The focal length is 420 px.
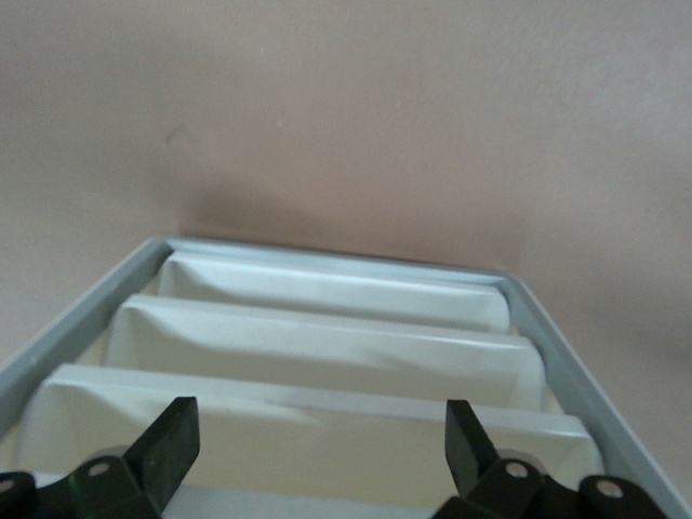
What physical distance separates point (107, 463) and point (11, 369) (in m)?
0.113

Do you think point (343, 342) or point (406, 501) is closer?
point (406, 501)

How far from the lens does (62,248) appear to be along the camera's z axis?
0.339m

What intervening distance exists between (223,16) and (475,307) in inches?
10.16

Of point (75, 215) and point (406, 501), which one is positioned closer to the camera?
point (406, 501)

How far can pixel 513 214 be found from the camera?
30.6 centimetres

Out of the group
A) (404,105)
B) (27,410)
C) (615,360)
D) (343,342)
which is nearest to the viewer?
(27,410)

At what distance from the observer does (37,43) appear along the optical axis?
271 mm

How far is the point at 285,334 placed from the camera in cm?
25.0

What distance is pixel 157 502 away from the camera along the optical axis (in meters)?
0.117

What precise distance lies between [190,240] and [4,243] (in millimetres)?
164

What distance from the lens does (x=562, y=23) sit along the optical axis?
0.250 metres

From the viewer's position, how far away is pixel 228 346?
0.253 meters

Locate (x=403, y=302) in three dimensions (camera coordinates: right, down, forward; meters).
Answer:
(0.040, 0.028, 0.312)

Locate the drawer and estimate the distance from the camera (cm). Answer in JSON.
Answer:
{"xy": [314, 433], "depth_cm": 18.9}

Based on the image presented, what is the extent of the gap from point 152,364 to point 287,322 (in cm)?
9.1

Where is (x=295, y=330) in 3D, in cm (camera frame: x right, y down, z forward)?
(-3.2, 3.9, 24.9)

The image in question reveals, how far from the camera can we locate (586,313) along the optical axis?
0.340 m
